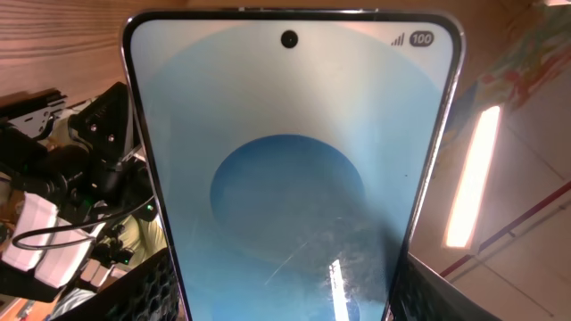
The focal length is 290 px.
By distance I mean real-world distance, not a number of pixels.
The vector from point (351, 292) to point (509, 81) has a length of 2.02 meters.
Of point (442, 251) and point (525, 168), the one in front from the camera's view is point (525, 168).
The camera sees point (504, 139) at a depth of 1.67 meters.
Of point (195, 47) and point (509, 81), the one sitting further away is point (509, 81).
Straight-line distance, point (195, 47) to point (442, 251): 2.30 meters.
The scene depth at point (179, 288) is 0.09 meters.
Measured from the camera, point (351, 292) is 0.09 meters away.
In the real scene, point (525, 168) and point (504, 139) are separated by 0.20 meters, point to point.
